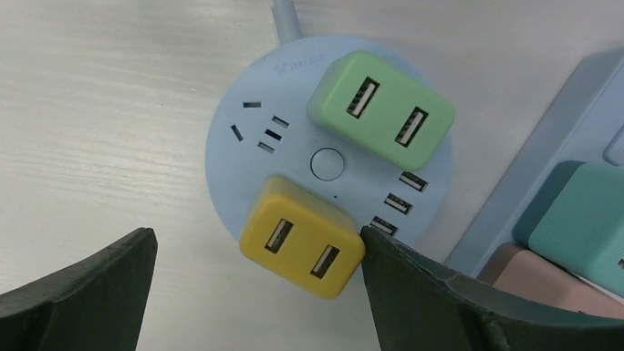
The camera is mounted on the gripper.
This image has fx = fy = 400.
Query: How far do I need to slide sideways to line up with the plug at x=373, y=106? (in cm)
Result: 3.7 centimetres to the right
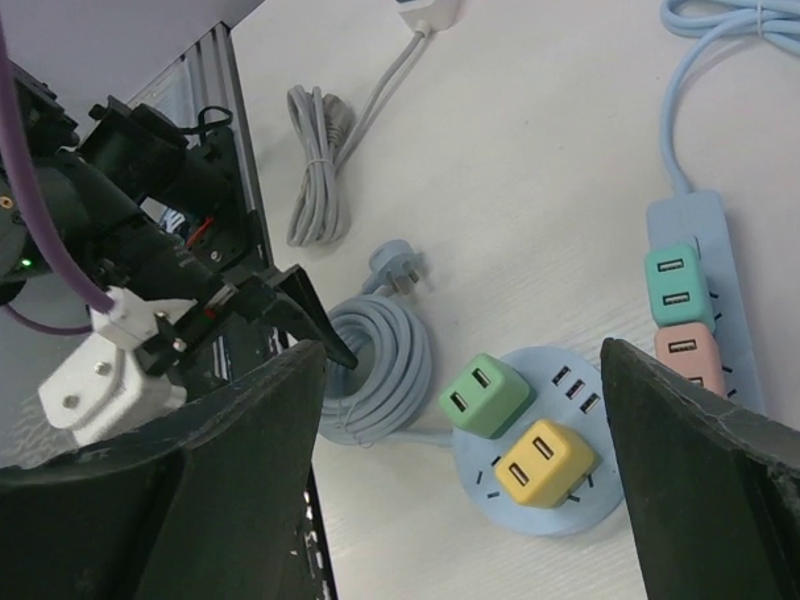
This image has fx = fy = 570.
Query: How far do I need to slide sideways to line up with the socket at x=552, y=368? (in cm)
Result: 5.4 centimetres to the right
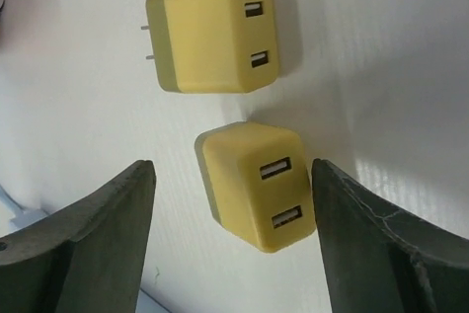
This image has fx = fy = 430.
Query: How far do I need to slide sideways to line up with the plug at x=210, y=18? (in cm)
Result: 0.7 centimetres to the left
